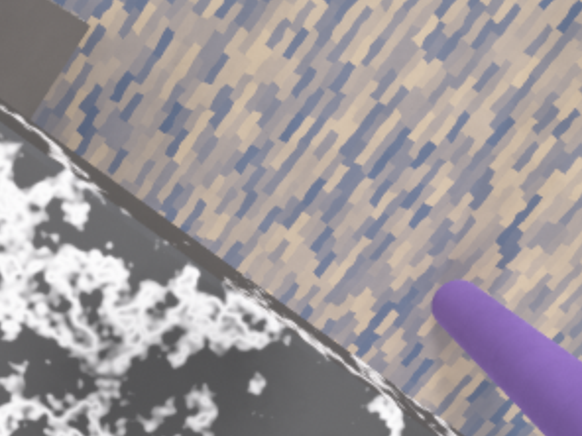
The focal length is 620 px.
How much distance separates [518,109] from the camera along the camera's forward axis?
1.047 meters

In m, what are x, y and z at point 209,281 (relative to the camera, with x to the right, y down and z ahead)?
(-0.023, 0.018, 0.174)

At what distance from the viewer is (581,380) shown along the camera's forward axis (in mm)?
666

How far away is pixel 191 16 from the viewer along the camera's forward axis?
991 mm

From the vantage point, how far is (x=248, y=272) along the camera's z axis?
41.63 inches

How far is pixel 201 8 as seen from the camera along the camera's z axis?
0.990 meters

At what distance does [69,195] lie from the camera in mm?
167

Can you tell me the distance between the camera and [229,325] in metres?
0.176

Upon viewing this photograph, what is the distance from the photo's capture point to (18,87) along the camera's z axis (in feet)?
2.831

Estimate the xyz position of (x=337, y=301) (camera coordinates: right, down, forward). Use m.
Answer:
(0.079, 0.146, 1.075)

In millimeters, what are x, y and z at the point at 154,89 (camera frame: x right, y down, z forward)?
(-222, -206, 1003)

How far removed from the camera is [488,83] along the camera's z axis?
1.038 meters
